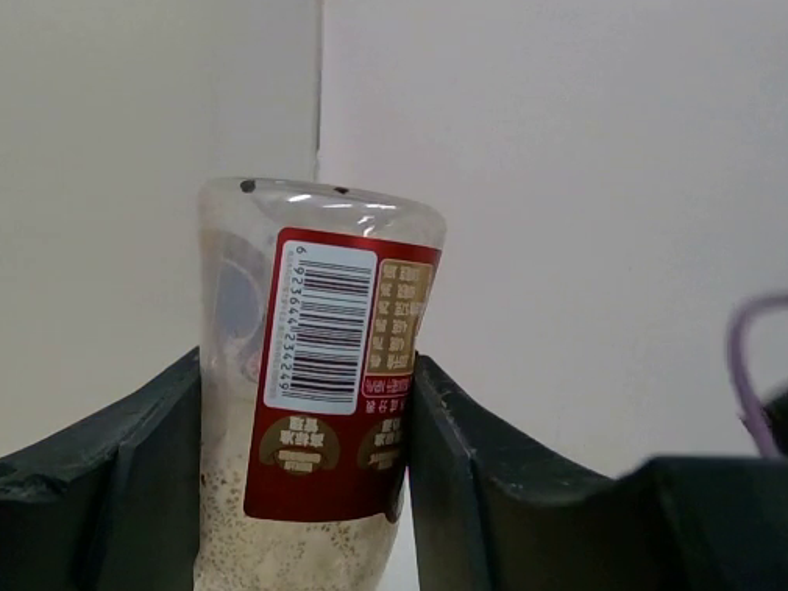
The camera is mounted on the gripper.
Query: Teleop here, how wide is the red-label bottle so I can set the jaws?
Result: 3.0 cm
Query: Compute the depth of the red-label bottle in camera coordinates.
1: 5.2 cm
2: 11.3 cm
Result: 2
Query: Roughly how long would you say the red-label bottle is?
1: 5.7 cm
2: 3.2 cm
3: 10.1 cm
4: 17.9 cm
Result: 1
